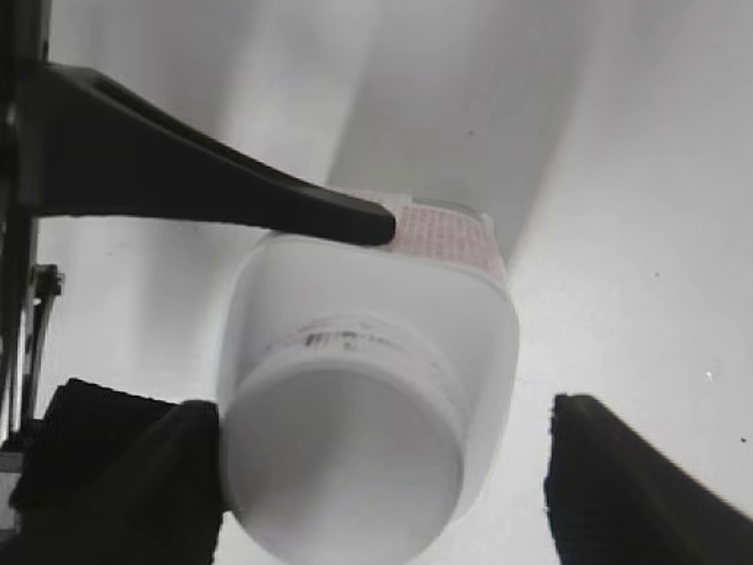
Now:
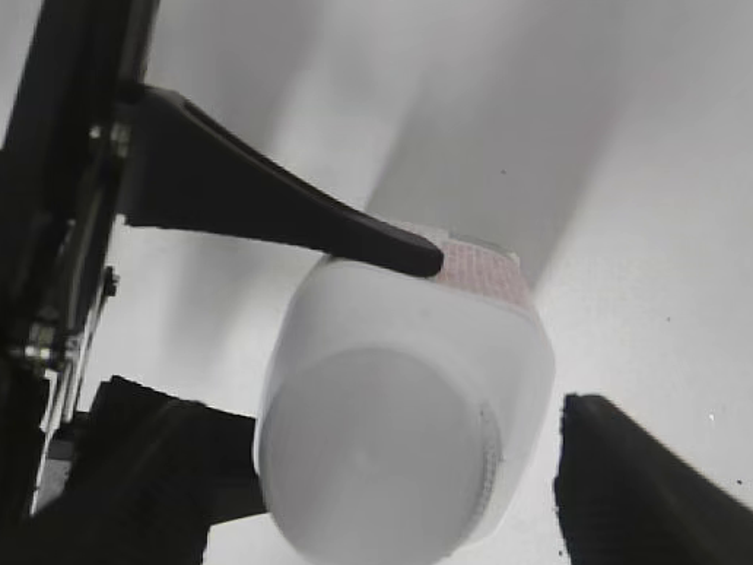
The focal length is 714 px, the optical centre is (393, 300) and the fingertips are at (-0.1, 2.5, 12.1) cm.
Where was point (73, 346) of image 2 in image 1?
out of view
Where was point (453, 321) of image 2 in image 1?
[409, 292]
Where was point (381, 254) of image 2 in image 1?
[329, 226]
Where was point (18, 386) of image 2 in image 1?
out of view
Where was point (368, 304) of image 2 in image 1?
[316, 280]
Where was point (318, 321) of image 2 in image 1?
[265, 303]
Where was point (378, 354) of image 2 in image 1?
[332, 335]
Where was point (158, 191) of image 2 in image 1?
[65, 176]
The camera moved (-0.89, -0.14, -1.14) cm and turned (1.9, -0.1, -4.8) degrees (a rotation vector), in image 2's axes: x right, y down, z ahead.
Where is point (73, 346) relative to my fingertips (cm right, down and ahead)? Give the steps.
In image 1: out of view, so can't triangulate
Estimated depth ≈ 13.6 cm
Right of the camera = (x - centre x) * depth / focal length = (73 - 393) * 13.6 / 714 = -6.1 cm
Down from the camera = (y - centre y) * depth / focal length = (346 - 300) * 13.6 / 714 = 0.9 cm
From the fingertips = (right, down, depth) - fingertips = (-6.1, 0.9, 13.6) - (-0.1, 2.5, 12.1) = (-6.0, -1.6, 1.5) cm
Between the fingers? no
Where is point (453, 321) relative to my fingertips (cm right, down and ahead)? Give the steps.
In image 1: (409, 292)
Lens distortion: small
With the camera's turn undone = (409, 292) rotated by (-1.9, 0.1, 4.8) degrees = (410, 317)
Shift in x = 410 - 453 = -43 px
Pixels from centre = 410 - 393 = 17 px
Depth = (focal length * move right - pixels from centre * move ahead) / shift = (714 * (-0.89) - 17 * (-1.14)) / (-43) = (-635.46 - (-19.38)) / (-43) = -616.08 / (-43) = 14.3 cm
Right of the camera = (x - centre x) * depth / focal length = (453 - 393) * 14.3 / 714 = 1.2 cm
Down from the camera = (y - centre y) * depth / focal length = (321 - 300) * 14.3 / 714 = 0.4 cm
From the fingertips = (right, down, depth) - fingertips = (1.2, 0.4, 14.3) - (-0.1, 2.5, 12.1) = (1.3, -2.1, 2.2) cm
Between the fingers? no
